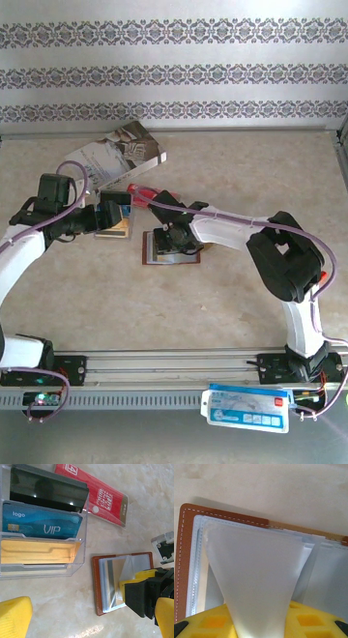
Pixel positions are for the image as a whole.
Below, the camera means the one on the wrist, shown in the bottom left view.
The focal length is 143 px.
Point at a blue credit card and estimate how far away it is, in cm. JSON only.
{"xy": [40, 525], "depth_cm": 17.1}
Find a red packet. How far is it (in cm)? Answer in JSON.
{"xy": [102, 495], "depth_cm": 27.4}
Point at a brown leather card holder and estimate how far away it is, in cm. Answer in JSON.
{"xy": [97, 587], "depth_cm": 24.6}
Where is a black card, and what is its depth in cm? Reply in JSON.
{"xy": [48, 487], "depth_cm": 16.1}
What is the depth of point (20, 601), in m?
0.081
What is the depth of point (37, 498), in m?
0.164
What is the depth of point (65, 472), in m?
0.237
